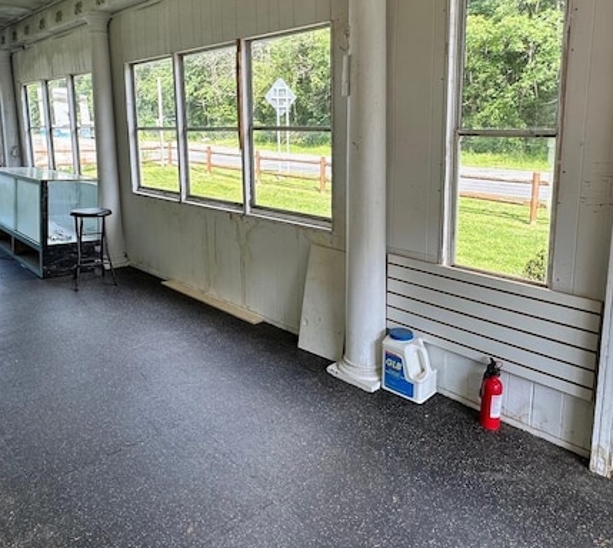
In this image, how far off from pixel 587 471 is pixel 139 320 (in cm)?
311

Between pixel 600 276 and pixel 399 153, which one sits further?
pixel 399 153

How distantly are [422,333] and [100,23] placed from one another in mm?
4295

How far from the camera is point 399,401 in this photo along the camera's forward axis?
2.74 meters

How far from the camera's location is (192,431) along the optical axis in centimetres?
259

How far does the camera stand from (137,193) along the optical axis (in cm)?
520

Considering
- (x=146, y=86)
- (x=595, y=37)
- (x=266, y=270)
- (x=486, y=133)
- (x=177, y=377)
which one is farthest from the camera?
(x=146, y=86)

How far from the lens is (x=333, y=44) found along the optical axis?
292 centimetres

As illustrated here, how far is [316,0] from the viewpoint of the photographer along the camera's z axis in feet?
9.74

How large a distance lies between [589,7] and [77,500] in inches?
107

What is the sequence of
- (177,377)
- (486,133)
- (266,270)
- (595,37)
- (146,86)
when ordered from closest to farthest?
(595,37) < (486,133) < (177,377) < (266,270) < (146,86)

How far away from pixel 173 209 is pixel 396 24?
2842 mm

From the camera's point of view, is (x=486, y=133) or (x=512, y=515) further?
(x=486, y=133)

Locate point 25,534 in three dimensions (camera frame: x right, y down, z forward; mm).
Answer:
(-960, 893, 2010)

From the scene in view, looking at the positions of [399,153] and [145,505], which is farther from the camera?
[399,153]

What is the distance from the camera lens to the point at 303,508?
2.05 meters

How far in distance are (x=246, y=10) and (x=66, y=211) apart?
2.97m

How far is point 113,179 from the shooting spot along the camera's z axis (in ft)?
17.7

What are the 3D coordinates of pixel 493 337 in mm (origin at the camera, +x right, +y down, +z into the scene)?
(895, 301, 2446)

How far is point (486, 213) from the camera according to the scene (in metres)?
2.44

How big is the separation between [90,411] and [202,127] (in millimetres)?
2393

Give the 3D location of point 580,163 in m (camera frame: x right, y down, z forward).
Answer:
(1.11, -0.45, 1.99)

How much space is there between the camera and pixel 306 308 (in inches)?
134
